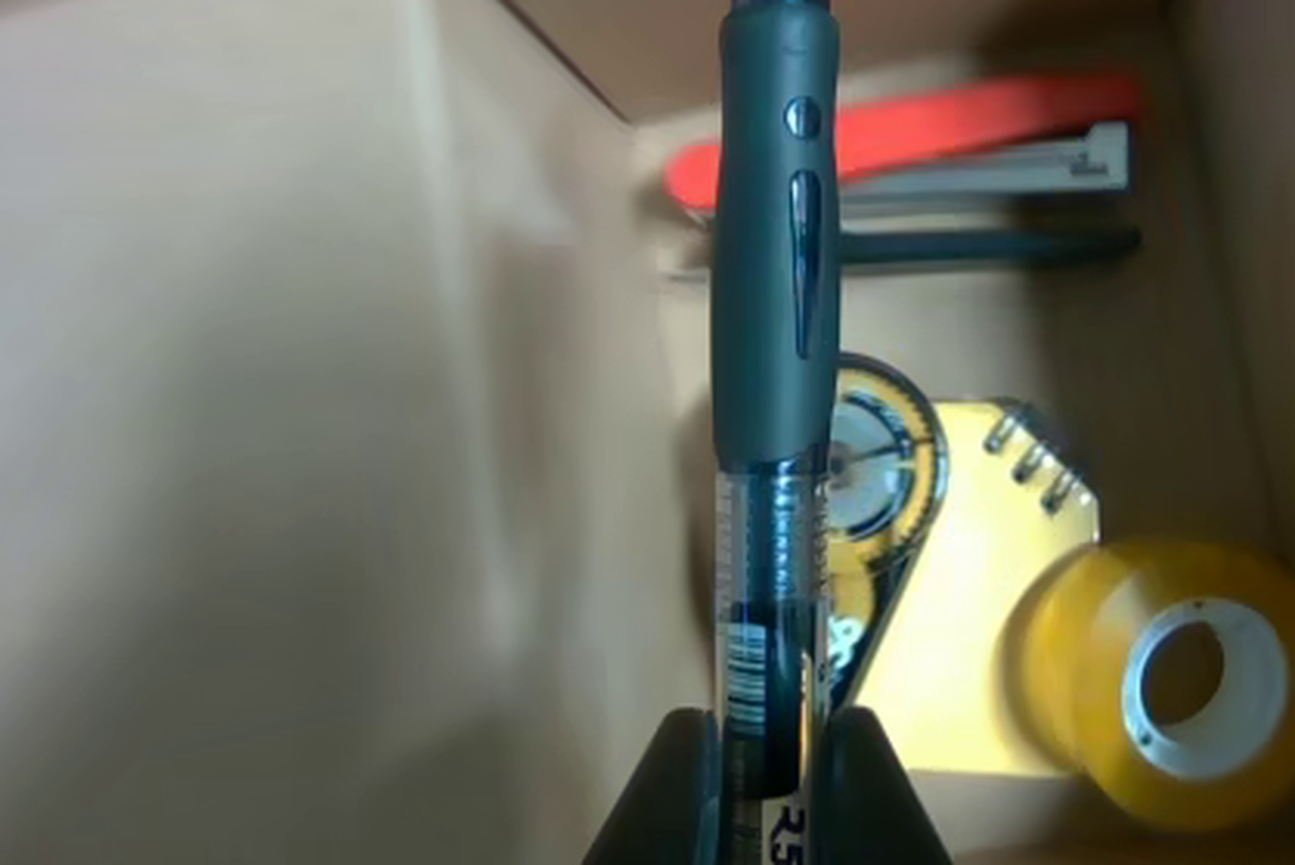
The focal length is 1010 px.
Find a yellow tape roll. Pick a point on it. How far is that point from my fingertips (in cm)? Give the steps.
Where the fingertips would meet: pixel (753, 764), depth: about 9.5 cm
Yellow tape roll: pixel (1206, 767), depth: about 19.4 cm
Forward = object depth - fingertip depth = 19.4 - 9.5 = 9.9 cm
Right of the fingertips: about 8.7 cm
Down from the fingertips: about 3.6 cm
Straight-line distance = sqrt(forward^2 + right^2 + down^2) = sqrt(9.9^2 + 8.7^2 + 3.6^2) = 13.7 cm
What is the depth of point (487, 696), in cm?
14.8
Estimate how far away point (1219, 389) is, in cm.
21.9
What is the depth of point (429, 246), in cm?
15.4
